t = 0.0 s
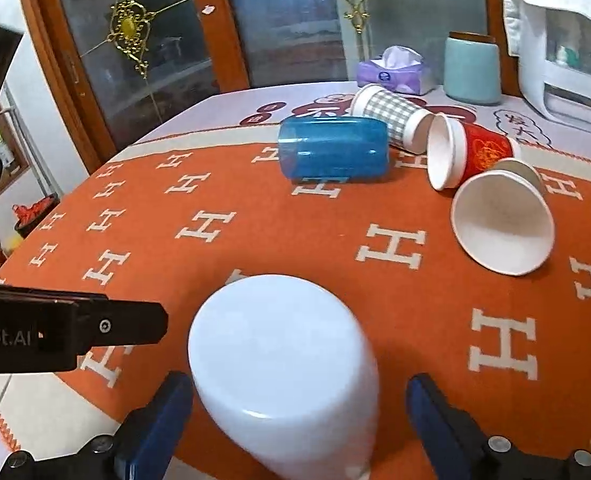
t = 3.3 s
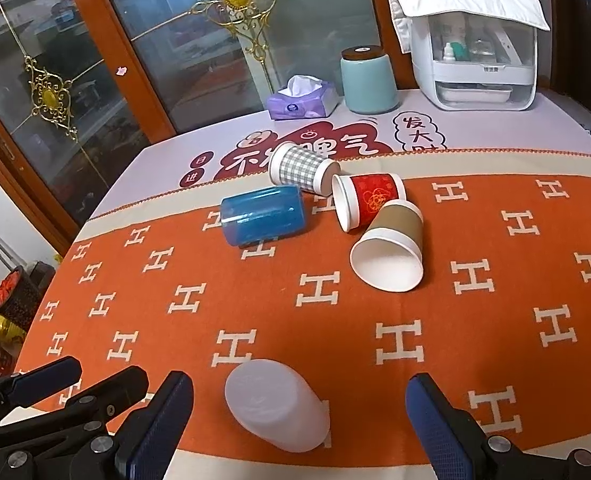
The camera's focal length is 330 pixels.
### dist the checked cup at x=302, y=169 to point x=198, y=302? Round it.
about 23 cm

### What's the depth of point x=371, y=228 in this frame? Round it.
about 33 cm

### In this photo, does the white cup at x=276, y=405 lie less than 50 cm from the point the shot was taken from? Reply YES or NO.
YES

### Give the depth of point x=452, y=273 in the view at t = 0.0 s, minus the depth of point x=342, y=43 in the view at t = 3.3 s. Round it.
-52 cm

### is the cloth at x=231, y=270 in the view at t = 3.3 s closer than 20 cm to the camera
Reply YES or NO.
NO

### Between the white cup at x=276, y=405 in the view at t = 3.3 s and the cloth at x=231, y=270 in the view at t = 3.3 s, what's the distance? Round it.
about 25 cm

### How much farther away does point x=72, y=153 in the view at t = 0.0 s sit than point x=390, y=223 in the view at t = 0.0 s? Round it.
about 94 cm

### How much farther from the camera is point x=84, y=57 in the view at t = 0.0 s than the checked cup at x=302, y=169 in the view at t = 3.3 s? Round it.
46 cm

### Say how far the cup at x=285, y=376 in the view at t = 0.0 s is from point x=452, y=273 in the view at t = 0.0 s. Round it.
about 18 cm

